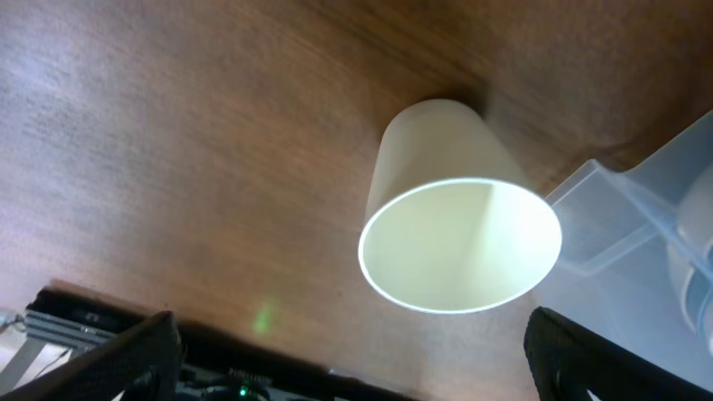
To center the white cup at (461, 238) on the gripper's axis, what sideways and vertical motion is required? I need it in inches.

Right: 2.2 inches; down: 1.2 inches

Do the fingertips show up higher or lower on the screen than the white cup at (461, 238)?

Lower

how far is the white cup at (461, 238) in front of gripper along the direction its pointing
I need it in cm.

9.2 centimeters

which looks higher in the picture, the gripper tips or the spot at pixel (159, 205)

The spot at pixel (159, 205)

